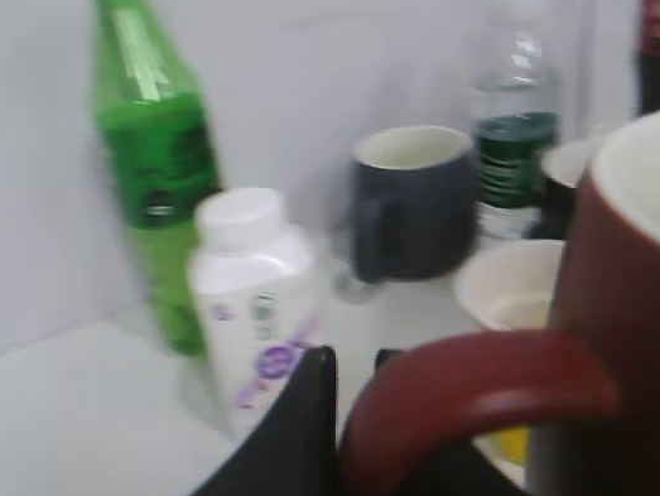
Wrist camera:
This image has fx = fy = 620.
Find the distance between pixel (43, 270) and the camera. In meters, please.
roughly 0.415 meters
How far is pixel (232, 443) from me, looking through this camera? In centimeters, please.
roughly 32.3 centimeters
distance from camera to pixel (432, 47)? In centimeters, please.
roughly 48.8 centimeters
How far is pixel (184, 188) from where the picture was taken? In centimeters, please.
roughly 34.0 centimeters
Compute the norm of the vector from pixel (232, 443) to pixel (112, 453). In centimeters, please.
roughly 6.3 centimeters
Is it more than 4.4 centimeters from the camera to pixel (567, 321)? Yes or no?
yes
